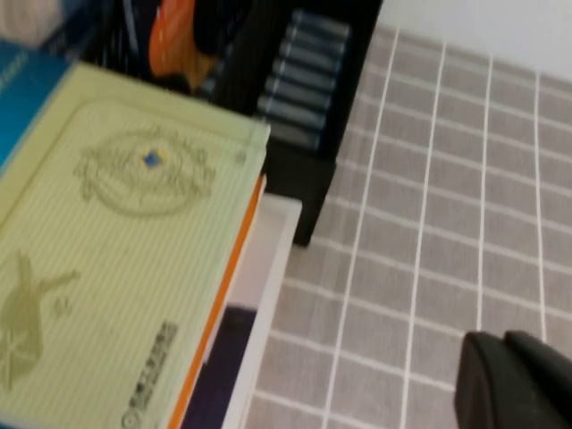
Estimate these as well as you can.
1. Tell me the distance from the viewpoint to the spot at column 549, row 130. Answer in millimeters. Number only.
490
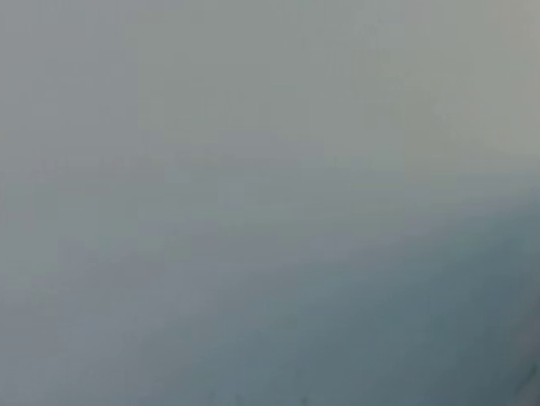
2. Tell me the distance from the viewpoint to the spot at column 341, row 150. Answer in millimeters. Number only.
615
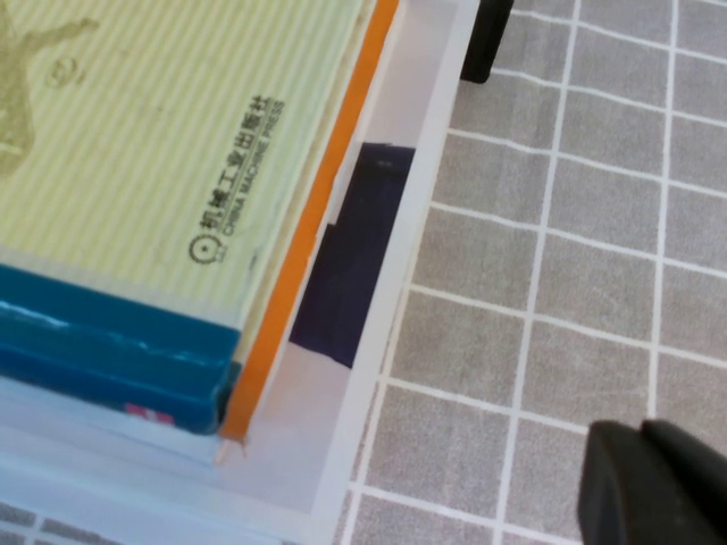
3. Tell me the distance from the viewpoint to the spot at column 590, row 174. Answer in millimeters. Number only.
286
